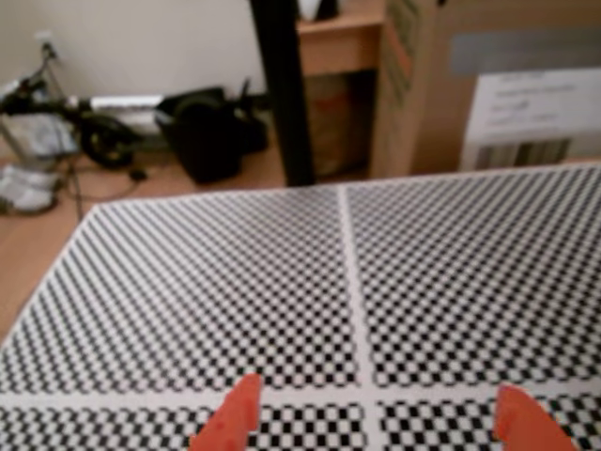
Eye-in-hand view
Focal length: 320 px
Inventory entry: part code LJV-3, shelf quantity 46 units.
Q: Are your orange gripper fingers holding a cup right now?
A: No, they're empty.
Q: Which lies at the greater depth: the spot at [488, 178] or the spot at [487, 385]?
A: The spot at [488, 178]
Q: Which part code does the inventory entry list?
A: The entry lists part code LJV-3.
Q: I'm trying to tell which is farther from the camera, the black post at [280, 93] or the floor at [161, 177].
A: The floor
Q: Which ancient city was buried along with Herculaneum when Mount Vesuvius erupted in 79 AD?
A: Pompeii
Q: So how far away from us is the spot at [225, 40] in this picture?
A: ~0.947 m
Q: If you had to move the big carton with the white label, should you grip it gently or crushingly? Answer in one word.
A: Gently
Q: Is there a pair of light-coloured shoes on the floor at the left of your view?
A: Yes, there is.
Q: Is the gap between the camera and the cardboard box at [488, 84] smaller than 0.2 m? (Y/N)
A: N
